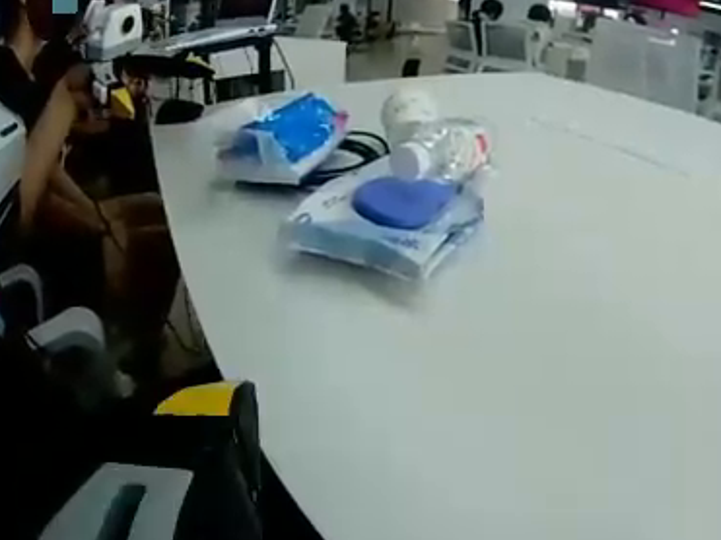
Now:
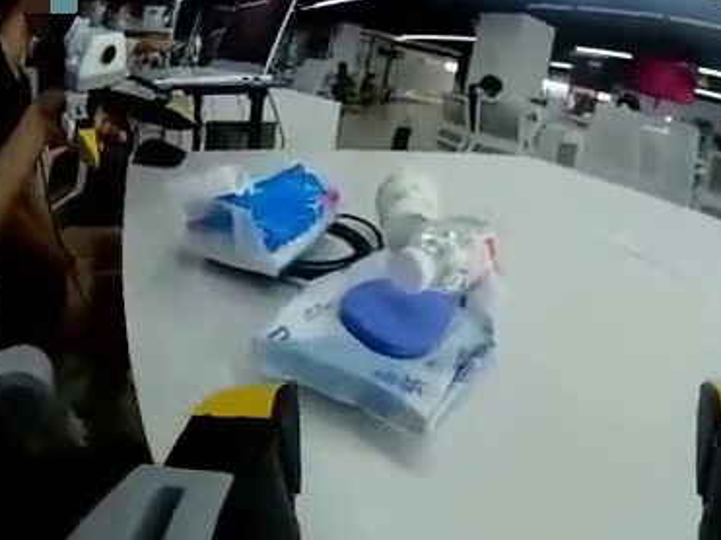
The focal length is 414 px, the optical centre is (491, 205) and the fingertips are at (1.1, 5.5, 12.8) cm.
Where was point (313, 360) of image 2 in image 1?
[331, 231]
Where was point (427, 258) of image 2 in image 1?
[423, 151]
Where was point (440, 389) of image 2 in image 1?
[433, 245]
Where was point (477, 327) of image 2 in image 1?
[470, 207]
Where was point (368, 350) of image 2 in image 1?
[375, 225]
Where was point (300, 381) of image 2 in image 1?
[319, 250]
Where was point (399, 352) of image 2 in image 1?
[401, 224]
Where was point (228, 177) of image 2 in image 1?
[249, 109]
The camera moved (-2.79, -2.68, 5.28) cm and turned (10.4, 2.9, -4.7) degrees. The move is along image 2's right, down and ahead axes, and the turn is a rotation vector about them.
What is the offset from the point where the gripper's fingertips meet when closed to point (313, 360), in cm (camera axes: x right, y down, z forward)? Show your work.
Same point in image 1: (331, 231)
Lens distortion: too large to triangulate
Depth ~ 19.3 cm
Right of the camera ~ -9.4 cm
Down from the camera ~ 8.2 cm
Offset = (right, down, depth) - fingertips = (-9.4, 8.2, 19.3) - (1.1, 5.5, 12.8) = (-10.5, 2.7, 6.5) cm
Is that point where the fingertips would close? no
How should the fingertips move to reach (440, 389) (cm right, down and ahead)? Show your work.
Same point in image 1: (433, 245)
Lens distortion: too large to triangulate
Depth ~ 19.9 cm
Right of the camera ~ -2.7 cm
Down from the camera ~ 9.6 cm
Offset = (right, down, depth) - fingertips = (-2.7, 9.6, 19.9) - (1.1, 5.5, 12.8) = (-3.8, 4.1, 7.1) cm
Is that point where the fingertips would close? no
